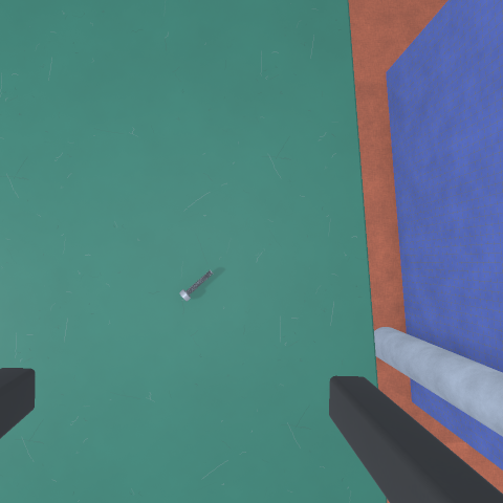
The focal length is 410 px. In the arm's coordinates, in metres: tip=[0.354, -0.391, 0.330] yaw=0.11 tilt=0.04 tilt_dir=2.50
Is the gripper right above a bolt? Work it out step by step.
Bolt: pixel (194, 286)
Where the gripper would land: (209, 306)
Error right in the image: about -0.015 m
Error up in the image: about 0.021 m
Image right, in the arm's axes = (cos(yaw), sin(yaw)) = (cos(0.11), sin(0.11)) = (0.994, 0.110)
Image up, in the arm's axes = (-sin(yaw), cos(yaw)) = (-0.110, 0.994)
Move = error right * image right + error up * image up = -0.015 * (0.994, 0.110) + 0.021 * (-0.110, 0.994) = (-0.017, 0.019) m
New position = tip + move = (0.354, -0.391) + (-0.017, 0.019) = (0.337, -0.372) m
Length of the move = sqrt((-0.017)^2 + 0.019^2) = 0.025 m
Lined up (within 0.02 m)? 0.025 >= 0.02, so no
